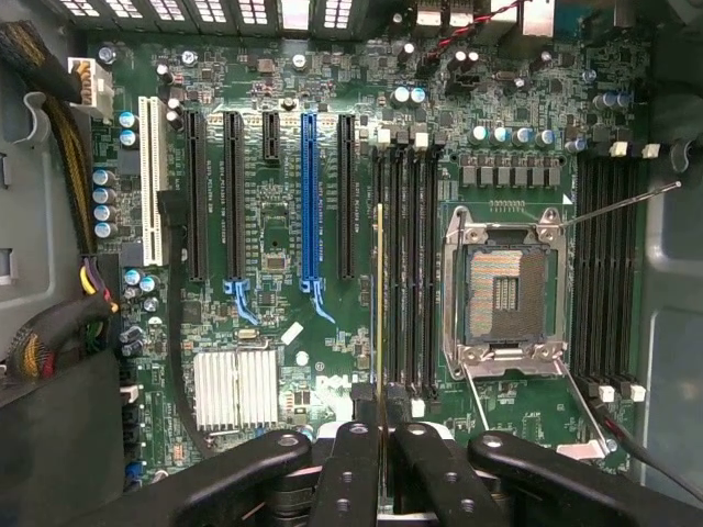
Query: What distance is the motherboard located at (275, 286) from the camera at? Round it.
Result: 0.24 meters
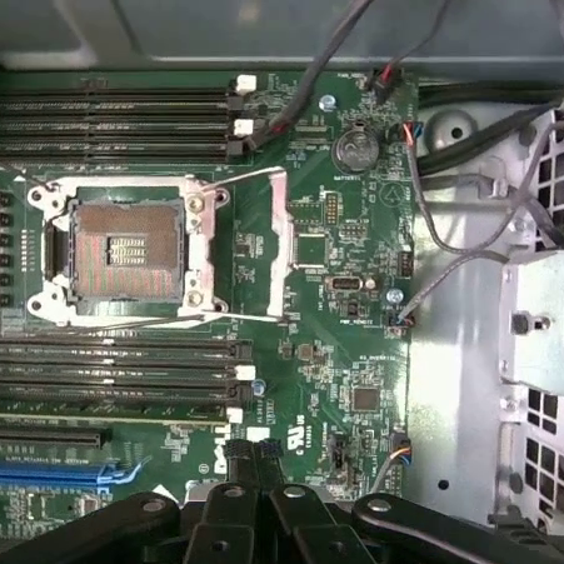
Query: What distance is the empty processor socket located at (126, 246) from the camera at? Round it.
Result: 0.25 meters
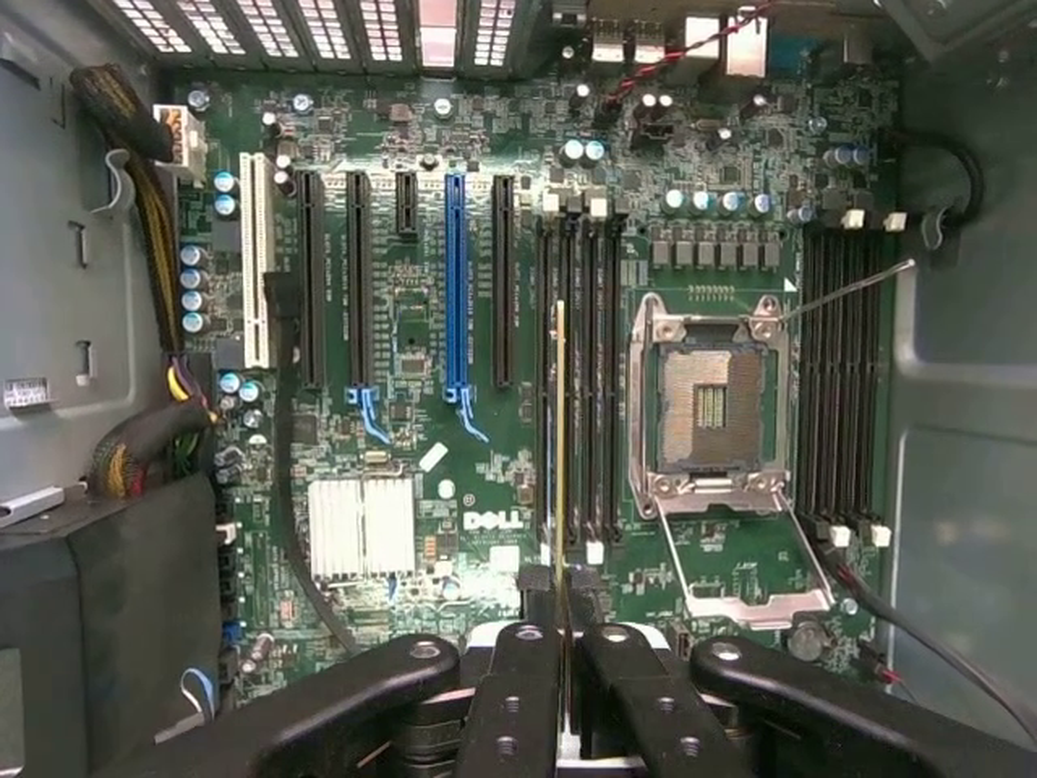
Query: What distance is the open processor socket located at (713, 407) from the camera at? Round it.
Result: 0.29 meters
